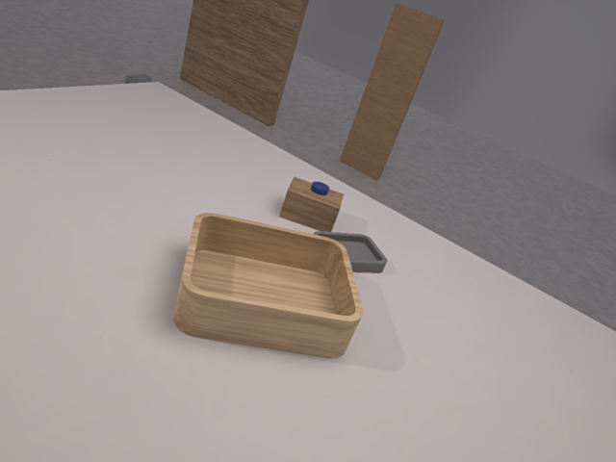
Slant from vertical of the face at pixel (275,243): 0°
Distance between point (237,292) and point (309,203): 7.9 inches
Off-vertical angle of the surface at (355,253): 90°
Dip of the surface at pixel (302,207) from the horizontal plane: 90°
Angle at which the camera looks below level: 29°
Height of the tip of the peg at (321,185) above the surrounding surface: 0.3 inches
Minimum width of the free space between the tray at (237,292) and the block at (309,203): 3.9 inches
